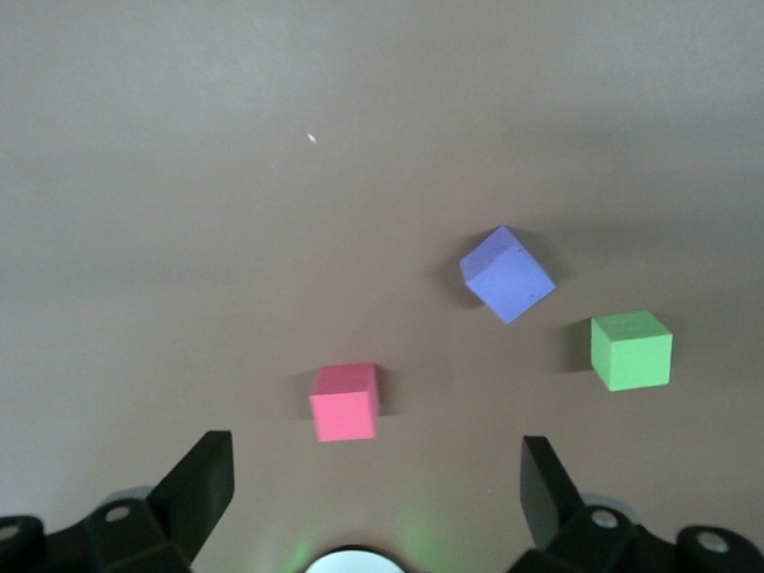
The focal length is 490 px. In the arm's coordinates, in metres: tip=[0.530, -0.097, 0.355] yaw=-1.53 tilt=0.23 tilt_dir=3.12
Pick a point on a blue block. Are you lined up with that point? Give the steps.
Blue block: at (507, 278)
Going straight down, the gripper lands at: (402, 225)
Gap right in the picture ≈ 0.099 m
Gap up in the picture ≈ -0.039 m
Picture right, in the arm's axes = (cos(yaw), sin(yaw)) = (cos(-1.53), sin(-1.53)) = (0.041, -0.999)
Picture up, in the arm's axes = (-sin(yaw), cos(yaw)) = (0.999, 0.041)
Move = gap right * picture right + gap up * picture up = 0.099 * (0.041, -0.999) + (-0.039) * (0.999, 0.041) = (-0.035, -0.101) m
New position = tip + move = (0.530, -0.097) + (-0.035, -0.101) = (0.495, -0.198) m
Length of the move = sqrt((-0.035)^2 + (-0.101)^2) = 0.107 m
Lined up (within 0.02 m)? 0.107 >= 0.02, so no
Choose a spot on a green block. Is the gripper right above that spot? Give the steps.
Green block: at (630, 344)
Going straight down, the gripper lands at: (402, 225)
Gap right in the picture ≈ 0.227 m
Gap up in the picture ≈ -0.112 m
Picture right, in the arm's axes = (cos(yaw), sin(yaw)) = (cos(-1.53), sin(-1.53)) = (0.041, -0.999)
Picture up, in the arm's axes = (-sin(yaw), cos(yaw)) = (0.999, 0.041)
Move = gap right * picture right + gap up * picture up = 0.227 * (0.041, -0.999) + (-0.112) * (0.999, 0.041) = (-0.103, -0.231) m
New position = tip + move = (0.530, -0.097) + (-0.103, -0.231) = (0.427, -0.328) m
Length of the move = sqrt((-0.103)^2 + (-0.231)^2) = 0.253 m
Lined up (within 0.02 m)? 0.253 >= 0.02, so no
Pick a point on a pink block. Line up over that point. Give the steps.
Pink block: at (344, 399)
Going straight down, the gripper lands at: (402, 225)
Gap right in the picture ≈ -0.063 m
Gap up in the picture ≈ -0.173 m
Picture right, in the arm's axes = (cos(yaw), sin(yaw)) = (cos(-1.53), sin(-1.53)) = (0.041, -0.999)
Picture up, in the arm's axes = (-sin(yaw), cos(yaw)) = (0.999, 0.041)
Move = gap right * picture right + gap up * picture up = -0.063 * (0.041, -0.999) + (-0.173) * (0.999, 0.041) = (-0.175, 0.056) m
New position = tip + move = (0.530, -0.097) + (-0.175, 0.056) = (0.355, -0.041) m
Length of the move = sqrt((-0.175)^2 + 0.056^2) = 0.184 m
Lined up to begin with (within 0.02 m)? 0.184 >= 0.02, so no
